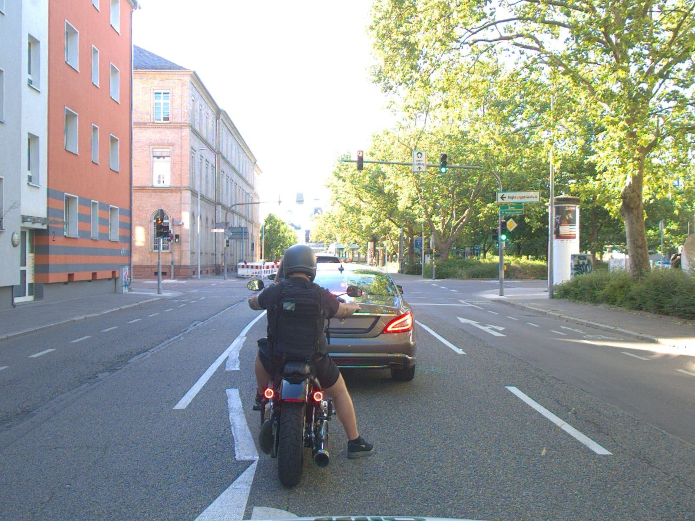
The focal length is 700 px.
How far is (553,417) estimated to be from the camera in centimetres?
702

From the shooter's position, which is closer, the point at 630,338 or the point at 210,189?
the point at 630,338

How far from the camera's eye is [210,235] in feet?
188

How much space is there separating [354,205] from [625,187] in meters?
56.6

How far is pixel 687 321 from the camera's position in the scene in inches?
668

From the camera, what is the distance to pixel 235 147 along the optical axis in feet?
234

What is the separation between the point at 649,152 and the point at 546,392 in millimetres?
16650

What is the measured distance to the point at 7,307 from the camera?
62.5 ft

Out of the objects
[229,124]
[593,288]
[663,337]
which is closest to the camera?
[663,337]

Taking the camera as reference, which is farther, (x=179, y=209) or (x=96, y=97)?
(x=179, y=209)

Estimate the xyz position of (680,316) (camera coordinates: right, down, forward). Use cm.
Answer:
(825, 131, 1758)

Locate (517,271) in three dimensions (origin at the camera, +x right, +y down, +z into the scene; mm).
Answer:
(12599, 780, 52302)

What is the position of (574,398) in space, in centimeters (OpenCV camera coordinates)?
(257, 149, 800)

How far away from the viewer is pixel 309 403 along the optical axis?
456 cm

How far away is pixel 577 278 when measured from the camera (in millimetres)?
24747

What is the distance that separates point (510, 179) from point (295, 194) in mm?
15536

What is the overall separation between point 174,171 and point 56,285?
85.9 ft

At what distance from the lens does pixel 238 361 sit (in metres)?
10.6

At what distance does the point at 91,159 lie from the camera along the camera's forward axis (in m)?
25.7

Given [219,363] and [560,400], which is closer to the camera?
[560,400]

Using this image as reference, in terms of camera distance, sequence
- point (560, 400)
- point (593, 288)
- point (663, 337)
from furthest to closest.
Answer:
point (593, 288) → point (663, 337) → point (560, 400)

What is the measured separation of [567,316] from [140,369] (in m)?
13.5

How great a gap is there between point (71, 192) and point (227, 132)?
43057 mm
